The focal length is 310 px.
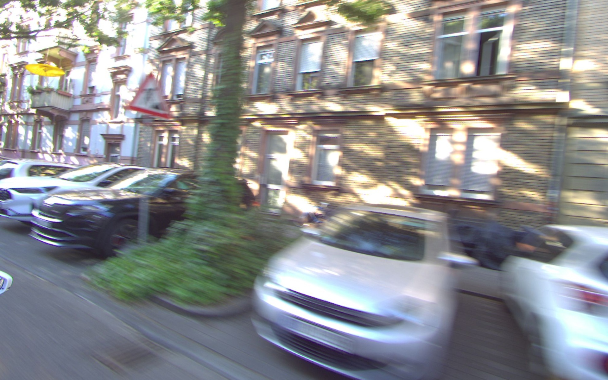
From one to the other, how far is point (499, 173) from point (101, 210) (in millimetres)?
9609

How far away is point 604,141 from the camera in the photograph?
783 centimetres

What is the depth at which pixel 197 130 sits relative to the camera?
14889 mm

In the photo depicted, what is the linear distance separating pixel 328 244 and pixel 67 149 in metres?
24.0

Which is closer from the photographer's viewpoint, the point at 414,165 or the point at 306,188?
the point at 414,165

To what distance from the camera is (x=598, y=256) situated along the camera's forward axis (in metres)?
2.74

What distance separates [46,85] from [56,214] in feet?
81.5

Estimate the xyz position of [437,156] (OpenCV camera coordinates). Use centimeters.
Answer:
(418, -127, 986)

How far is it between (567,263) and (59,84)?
1127 inches

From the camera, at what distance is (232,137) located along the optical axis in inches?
185

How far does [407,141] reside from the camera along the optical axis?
10136 mm

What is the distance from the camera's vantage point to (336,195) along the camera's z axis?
11.3 meters

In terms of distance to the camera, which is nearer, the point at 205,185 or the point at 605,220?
the point at 205,185

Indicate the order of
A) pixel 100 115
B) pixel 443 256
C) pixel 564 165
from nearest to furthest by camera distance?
1. pixel 443 256
2. pixel 564 165
3. pixel 100 115

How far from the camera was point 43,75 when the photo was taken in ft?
68.7

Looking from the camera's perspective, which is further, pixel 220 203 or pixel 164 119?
pixel 164 119

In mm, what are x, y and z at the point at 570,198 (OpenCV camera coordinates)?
(6878, -14, 8113)

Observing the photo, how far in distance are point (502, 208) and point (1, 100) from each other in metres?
37.3

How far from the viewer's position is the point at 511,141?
8.78 metres

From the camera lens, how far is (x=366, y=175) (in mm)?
10916

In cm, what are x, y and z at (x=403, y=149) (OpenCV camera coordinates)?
(321, -152, 1018)

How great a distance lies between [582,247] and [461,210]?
22.0 ft

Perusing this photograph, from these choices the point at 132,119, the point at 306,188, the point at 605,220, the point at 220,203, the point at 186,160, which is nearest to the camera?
the point at 220,203
